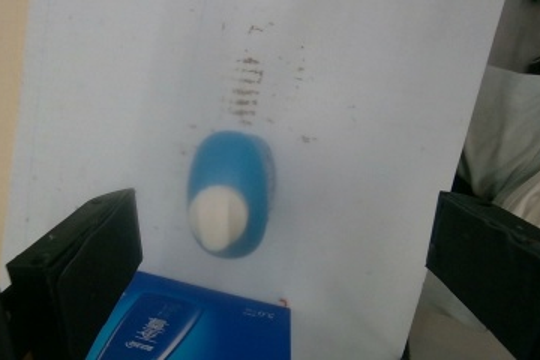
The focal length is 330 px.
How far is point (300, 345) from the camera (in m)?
0.381
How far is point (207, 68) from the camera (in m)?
0.358
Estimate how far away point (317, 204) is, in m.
0.361
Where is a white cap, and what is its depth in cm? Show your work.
Location: (218, 209)
Edges: (196, 238), (239, 195)
Size in pixels = √((239 − 196)² + (238 − 195)²) = 61 px
Physical size ≈ 3.4 cm
Depth = focal length × physical size / size in pixels = 330 × 3.4 / 61 = 18.4 cm
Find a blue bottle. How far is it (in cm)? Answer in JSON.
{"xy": [231, 177], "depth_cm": 19.3}
